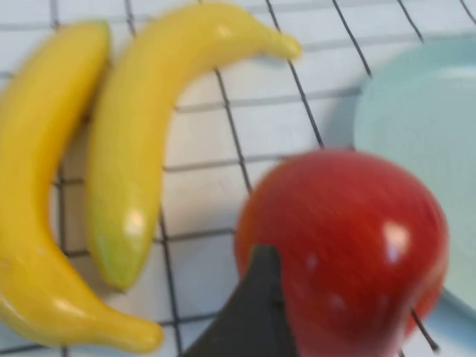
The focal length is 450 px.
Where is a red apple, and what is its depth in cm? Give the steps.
Location: (358, 230)
Edges: (235, 253), (447, 253)
Apparent size = 447 − 235 = 212 px
Physical size ≈ 6.8 cm
Distance from the camera = focal length × physical size / apparent size = 450 × 6.8 / 212 = 14.4 cm
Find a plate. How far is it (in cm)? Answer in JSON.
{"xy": [415, 114], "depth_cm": 25.6}
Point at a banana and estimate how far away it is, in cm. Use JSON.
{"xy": [48, 305], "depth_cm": 17.0}
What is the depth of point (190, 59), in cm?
23.9
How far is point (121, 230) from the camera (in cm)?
18.5
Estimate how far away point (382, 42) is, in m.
0.30
